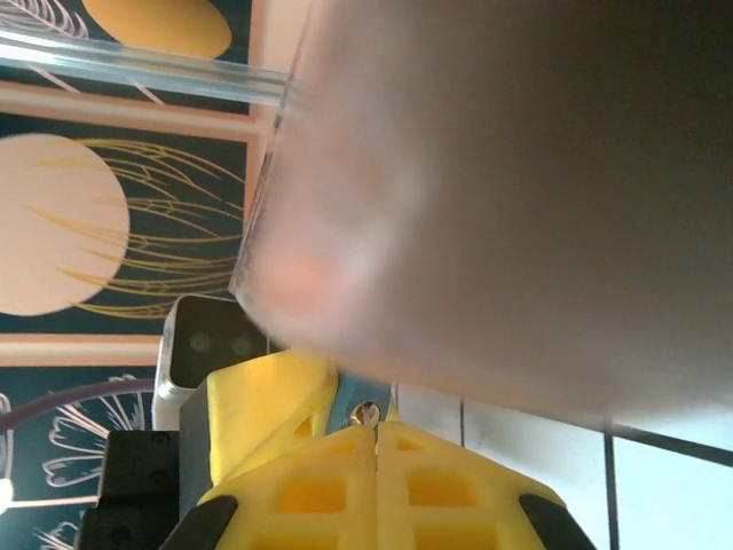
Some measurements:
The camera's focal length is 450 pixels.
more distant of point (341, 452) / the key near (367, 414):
the key near (367, 414)
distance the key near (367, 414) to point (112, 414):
25 inches
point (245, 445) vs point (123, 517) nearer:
point (245, 445)
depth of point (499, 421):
8 inches
